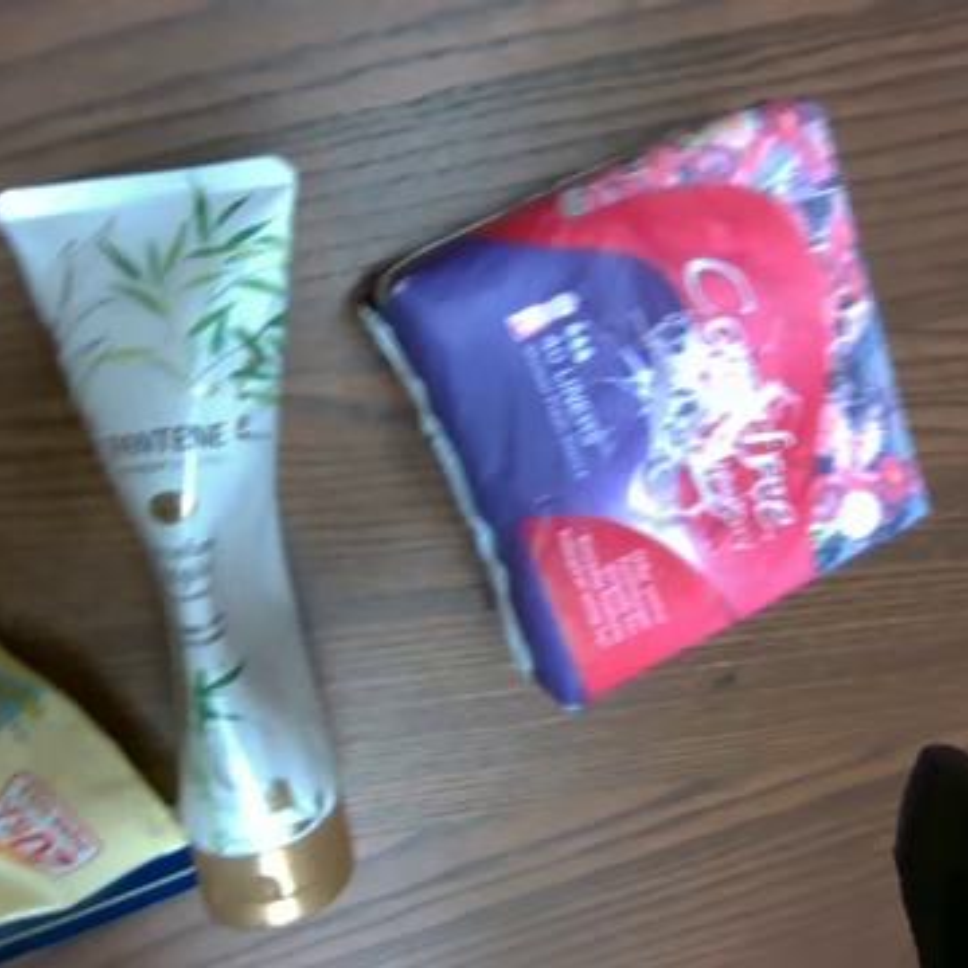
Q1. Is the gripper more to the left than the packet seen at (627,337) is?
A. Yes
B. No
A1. A

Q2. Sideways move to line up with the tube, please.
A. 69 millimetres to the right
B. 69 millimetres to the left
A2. B

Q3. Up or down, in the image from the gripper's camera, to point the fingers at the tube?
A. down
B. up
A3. B

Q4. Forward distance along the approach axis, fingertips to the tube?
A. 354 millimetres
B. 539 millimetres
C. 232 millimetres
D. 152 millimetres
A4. D

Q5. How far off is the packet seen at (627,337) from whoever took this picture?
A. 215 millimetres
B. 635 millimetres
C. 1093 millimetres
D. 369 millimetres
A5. A

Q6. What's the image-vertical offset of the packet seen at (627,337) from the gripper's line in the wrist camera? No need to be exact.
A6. 10 millimetres up

